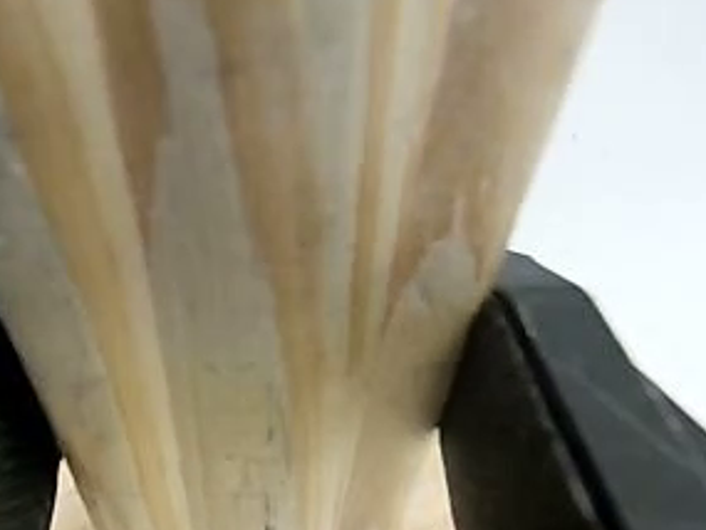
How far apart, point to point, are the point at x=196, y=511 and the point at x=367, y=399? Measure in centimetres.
2.2 cm.
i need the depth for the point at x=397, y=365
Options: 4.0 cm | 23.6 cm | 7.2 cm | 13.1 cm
7.2 cm
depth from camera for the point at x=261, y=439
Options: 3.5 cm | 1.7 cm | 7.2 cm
7.2 cm
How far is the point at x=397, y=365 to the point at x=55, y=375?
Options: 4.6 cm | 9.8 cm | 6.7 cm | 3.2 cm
3.2 cm
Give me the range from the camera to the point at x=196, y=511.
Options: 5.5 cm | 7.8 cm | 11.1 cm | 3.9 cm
7.8 cm
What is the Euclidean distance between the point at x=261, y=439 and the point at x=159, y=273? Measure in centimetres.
2.1 cm.
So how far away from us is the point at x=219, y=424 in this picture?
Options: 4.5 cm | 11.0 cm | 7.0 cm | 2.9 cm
7.0 cm
